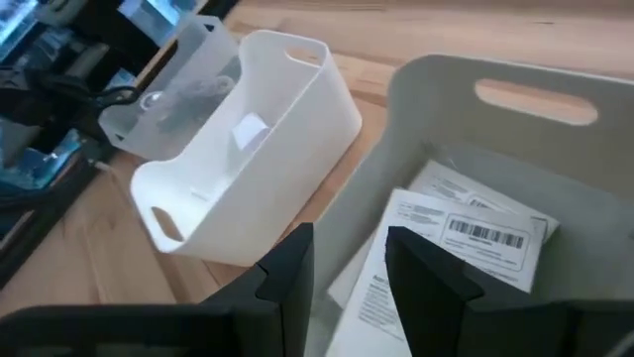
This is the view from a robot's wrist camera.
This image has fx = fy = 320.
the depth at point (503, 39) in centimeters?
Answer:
About 25.6 cm
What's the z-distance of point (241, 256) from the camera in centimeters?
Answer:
About 25.9 cm
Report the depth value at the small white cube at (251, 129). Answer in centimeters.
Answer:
About 32.3 cm
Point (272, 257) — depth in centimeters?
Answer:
About 7.8 cm
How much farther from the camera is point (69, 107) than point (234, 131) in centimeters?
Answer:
About 16.9 cm
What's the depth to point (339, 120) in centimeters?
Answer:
About 26.1 cm
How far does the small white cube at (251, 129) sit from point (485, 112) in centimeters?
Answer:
About 21.7 cm
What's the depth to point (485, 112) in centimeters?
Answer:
About 18.6 cm
